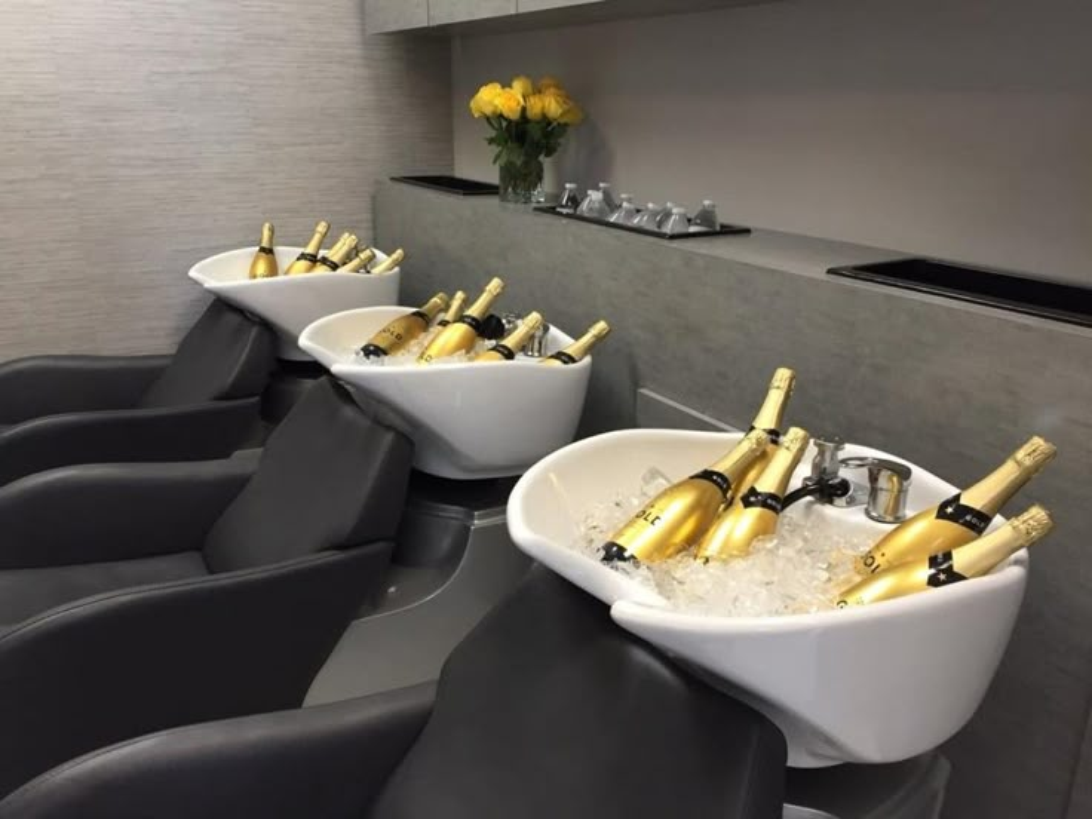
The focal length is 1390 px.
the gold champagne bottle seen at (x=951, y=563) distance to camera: 1.55 metres
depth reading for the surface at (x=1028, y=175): 2.11 metres
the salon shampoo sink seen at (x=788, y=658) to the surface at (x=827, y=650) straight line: 0.04 metres
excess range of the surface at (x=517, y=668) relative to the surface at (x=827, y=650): 0.33 metres
